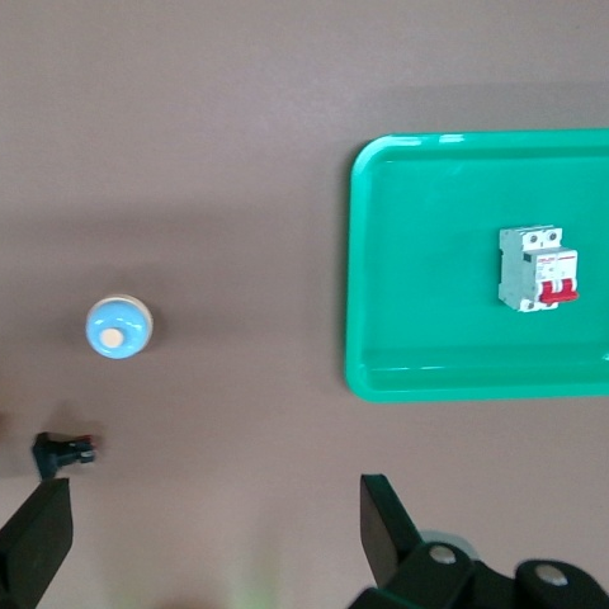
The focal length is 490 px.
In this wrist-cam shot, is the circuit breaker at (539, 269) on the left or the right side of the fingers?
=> right
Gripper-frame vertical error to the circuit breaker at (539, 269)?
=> 6.1 centimetres up
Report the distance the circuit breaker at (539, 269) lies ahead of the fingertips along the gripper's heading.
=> roughly 27.4 centimetres
